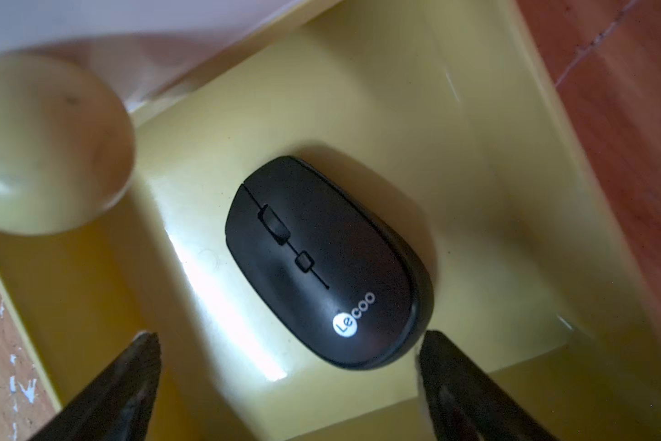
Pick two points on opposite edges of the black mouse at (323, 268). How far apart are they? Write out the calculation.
Real size ~ 5.8 cm
Edge pixels: (280, 321), (370, 212)
Size in the image = sqrt((370 - 280)**2 + (321 - 212)**2) = 141 px
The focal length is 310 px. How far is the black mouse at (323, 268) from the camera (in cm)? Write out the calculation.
Distance = focal length * real size / size in the image = 310 * 5.8 / 141 = 12.8 cm
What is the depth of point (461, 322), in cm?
14.1
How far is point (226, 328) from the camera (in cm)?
16.5
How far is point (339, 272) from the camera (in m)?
0.121
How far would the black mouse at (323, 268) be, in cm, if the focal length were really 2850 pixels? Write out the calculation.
Distance = focal length * real size / size in the image = 2850 * 5.8 / 141 = 117.2 cm
